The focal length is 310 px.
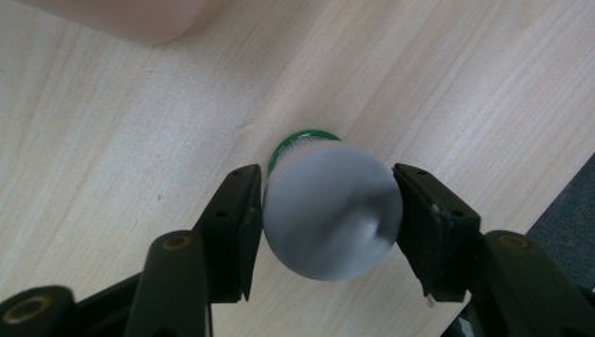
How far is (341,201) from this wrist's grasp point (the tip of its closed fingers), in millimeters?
27

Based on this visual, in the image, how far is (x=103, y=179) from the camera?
13.0cm

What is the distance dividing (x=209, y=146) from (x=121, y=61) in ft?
0.156

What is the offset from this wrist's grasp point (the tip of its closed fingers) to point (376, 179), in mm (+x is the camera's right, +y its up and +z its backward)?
(13, 5, 26)

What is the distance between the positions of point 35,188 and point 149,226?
48 millimetres

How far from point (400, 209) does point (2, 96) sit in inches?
6.08

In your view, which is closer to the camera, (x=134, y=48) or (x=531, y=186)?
(x=134, y=48)

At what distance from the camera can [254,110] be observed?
0.129 meters

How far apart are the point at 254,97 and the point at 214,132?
0.075 ft

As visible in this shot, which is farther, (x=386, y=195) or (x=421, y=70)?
(x=421, y=70)

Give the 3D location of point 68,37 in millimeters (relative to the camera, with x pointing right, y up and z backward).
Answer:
(-88, 51, -116)

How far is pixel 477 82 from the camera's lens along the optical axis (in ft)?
0.449

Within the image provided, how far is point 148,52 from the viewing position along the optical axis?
4.72 inches

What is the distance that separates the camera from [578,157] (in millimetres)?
150

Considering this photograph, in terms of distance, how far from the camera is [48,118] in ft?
0.400

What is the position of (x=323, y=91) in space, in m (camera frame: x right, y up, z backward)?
(0.011, 0.033, -0.131)

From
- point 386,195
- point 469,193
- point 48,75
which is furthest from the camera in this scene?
point 469,193

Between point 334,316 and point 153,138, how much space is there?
0.124 meters

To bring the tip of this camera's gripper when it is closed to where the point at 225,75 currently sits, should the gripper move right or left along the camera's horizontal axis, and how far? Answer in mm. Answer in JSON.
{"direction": "left", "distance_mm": 39}

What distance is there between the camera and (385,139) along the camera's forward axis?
0.139 metres

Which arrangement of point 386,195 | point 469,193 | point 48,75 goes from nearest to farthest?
point 386,195
point 48,75
point 469,193

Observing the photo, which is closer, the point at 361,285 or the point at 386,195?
the point at 386,195

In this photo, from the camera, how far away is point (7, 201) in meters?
0.128

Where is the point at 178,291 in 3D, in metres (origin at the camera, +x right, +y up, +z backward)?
(-0.021, -0.022, -0.054)

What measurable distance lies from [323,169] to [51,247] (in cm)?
13.1

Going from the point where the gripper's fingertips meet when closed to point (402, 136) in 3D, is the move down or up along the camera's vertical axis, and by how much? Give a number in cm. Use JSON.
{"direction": "up", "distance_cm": 2.2}

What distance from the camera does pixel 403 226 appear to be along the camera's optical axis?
93 mm
